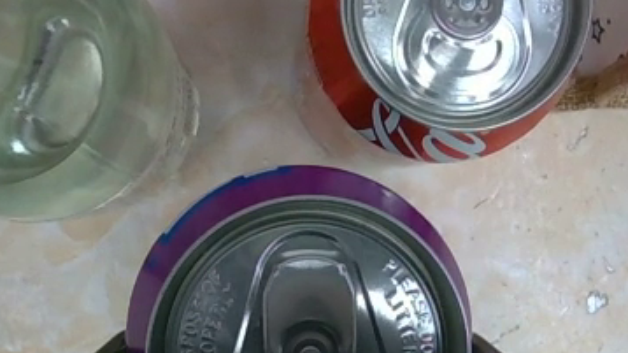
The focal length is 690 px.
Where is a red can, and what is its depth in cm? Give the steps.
Position in the image: (449, 16)
Opposite edges: (308, 7), (589, 23)
Size in the image = sqrt((589 - 308)**2 + (23 - 7)**2) = 281 px
True size ~ 6.2 cm
Depth = focal length * true size / size in the image = 690 * 6.2 / 281 = 15.2 cm
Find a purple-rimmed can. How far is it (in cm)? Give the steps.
Position in the image: (300, 316)
Opposite edges: (128, 340), (469, 340)
Size in the image = 469 - 128 = 341 px
True size ~ 6.1 cm
Depth = focal length * true size / size in the image = 690 * 6.1 / 341 = 12.3 cm
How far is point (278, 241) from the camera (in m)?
0.116
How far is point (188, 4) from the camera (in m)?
0.252
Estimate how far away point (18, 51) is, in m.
0.113
